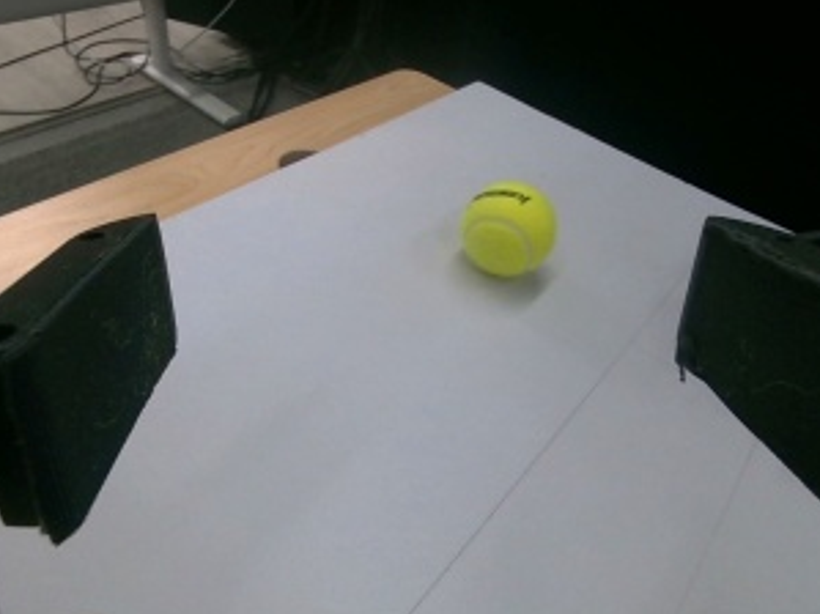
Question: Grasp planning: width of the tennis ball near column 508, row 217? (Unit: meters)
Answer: 0.062

